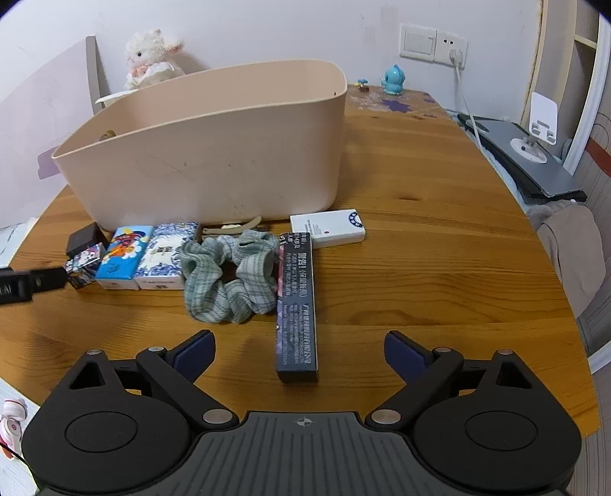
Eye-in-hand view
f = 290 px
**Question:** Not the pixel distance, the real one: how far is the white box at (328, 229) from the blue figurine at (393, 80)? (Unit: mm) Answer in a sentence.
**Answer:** The 3D distance between the white box at (328, 229) and the blue figurine at (393, 80) comes to 485 mm.

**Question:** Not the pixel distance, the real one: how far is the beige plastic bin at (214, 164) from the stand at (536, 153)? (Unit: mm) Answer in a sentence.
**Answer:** The 3D distance between the beige plastic bin at (214, 164) and the stand at (536, 153) comes to 652 mm.

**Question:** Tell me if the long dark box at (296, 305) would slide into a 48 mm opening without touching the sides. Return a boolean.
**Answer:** True

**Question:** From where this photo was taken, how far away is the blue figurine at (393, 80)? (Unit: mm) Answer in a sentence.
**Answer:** The distance between the lens and the blue figurine at (393, 80) is 497 mm.

